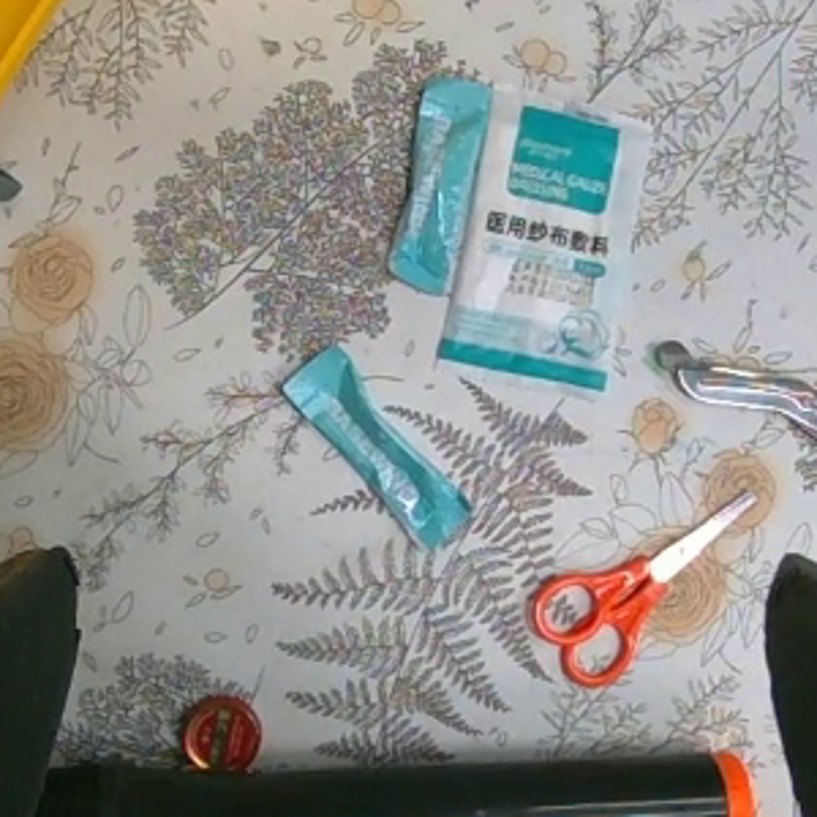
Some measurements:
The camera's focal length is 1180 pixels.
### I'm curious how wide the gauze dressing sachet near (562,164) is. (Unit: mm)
Around 57 millimeters

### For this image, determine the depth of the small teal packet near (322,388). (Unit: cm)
Around 39.7 centimeters

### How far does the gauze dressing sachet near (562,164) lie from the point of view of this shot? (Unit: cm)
Around 40.7 centimeters

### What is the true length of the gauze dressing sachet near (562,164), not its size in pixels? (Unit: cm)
Around 9.7 centimeters

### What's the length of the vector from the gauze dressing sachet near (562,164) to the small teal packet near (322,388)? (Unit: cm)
Around 11.4 centimeters

